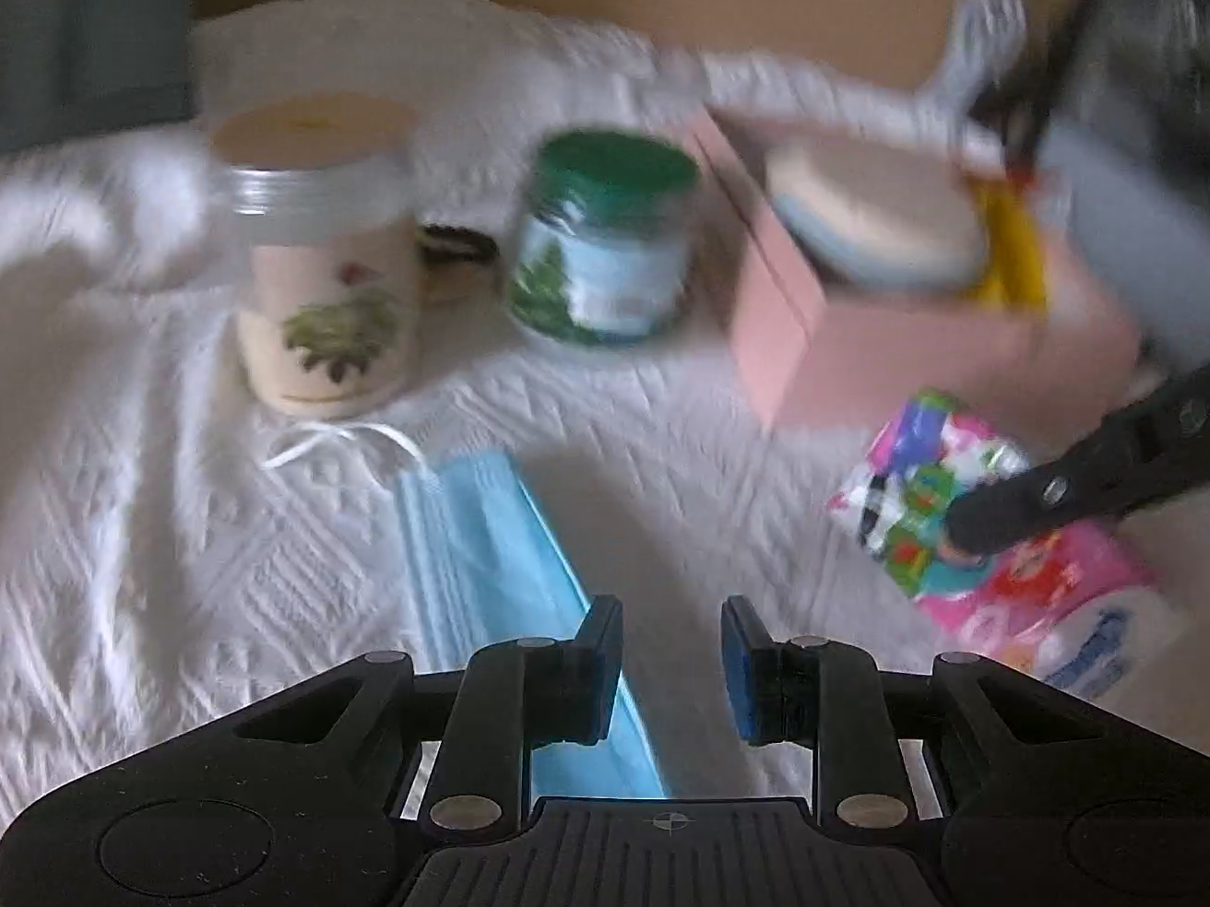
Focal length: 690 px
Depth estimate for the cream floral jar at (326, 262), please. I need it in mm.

190 millimeters.

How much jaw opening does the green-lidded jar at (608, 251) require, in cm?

6.8 centimeters.

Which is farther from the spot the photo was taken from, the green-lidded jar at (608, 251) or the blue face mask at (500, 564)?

The green-lidded jar.

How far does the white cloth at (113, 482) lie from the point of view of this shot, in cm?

18.5 centimeters.

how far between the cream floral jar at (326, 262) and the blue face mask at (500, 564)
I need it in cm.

10.8 centimeters.

